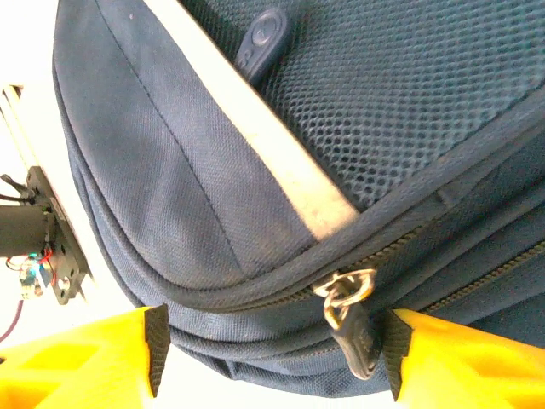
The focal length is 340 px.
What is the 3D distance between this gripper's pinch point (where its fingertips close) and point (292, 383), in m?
0.039

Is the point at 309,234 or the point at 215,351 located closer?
the point at 309,234

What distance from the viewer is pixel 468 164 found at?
2.41 inches

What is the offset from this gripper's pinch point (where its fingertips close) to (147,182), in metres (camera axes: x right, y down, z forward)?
(-0.039, -0.040, 0.009)

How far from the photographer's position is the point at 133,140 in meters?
0.110

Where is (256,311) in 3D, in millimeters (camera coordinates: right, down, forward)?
(-4, 27, 85)

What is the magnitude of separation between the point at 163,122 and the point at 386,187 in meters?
0.070

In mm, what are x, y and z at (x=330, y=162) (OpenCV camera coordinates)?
(14, -10, 76)

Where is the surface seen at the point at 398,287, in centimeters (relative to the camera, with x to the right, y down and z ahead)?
(3.3, 2.1, 8.5)

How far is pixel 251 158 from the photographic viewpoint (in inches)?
3.32

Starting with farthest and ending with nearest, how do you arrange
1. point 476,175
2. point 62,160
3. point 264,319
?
point 62,160
point 264,319
point 476,175

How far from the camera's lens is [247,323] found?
90 millimetres

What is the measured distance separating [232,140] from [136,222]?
0.040 metres

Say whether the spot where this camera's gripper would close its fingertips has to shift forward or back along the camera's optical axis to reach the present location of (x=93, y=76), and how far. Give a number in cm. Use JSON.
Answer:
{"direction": "forward", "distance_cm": 3.6}

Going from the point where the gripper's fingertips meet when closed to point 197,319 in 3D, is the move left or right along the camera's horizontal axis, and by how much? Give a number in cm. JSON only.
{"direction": "left", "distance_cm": 2.4}

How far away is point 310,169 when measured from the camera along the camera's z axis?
0.077 m

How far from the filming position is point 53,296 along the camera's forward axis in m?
0.423

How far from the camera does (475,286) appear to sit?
86mm

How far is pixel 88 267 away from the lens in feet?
1.224

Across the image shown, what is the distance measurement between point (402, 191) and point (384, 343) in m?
0.046

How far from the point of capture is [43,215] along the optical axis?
0.405 metres

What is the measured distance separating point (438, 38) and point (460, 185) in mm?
32

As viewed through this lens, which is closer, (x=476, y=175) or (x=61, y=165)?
(x=476, y=175)

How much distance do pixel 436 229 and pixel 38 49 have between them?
598mm

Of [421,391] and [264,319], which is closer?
[421,391]

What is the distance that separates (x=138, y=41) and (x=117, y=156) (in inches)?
1.61

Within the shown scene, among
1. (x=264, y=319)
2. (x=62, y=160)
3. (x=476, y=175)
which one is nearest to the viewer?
(x=476, y=175)
